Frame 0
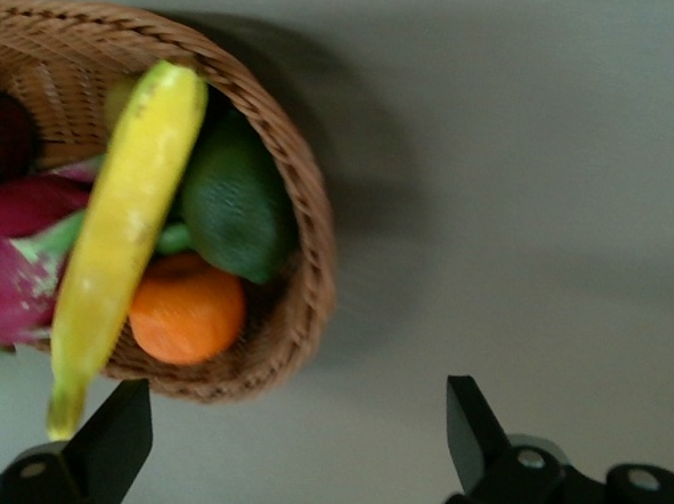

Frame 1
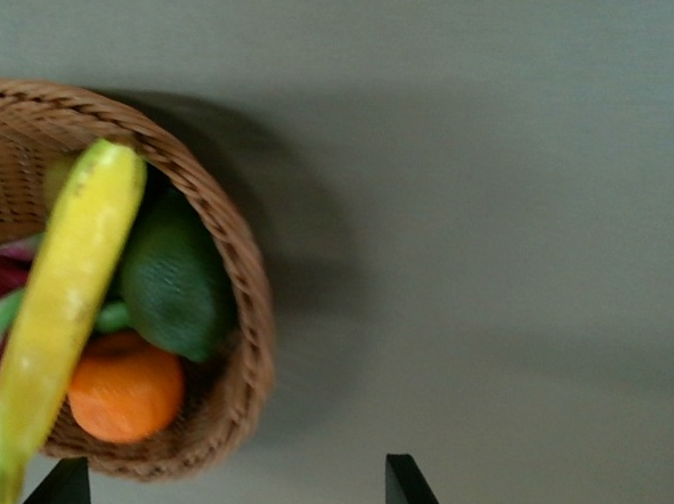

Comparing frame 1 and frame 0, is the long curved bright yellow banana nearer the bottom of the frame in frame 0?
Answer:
no
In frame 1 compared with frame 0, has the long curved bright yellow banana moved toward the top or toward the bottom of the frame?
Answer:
toward the bottom
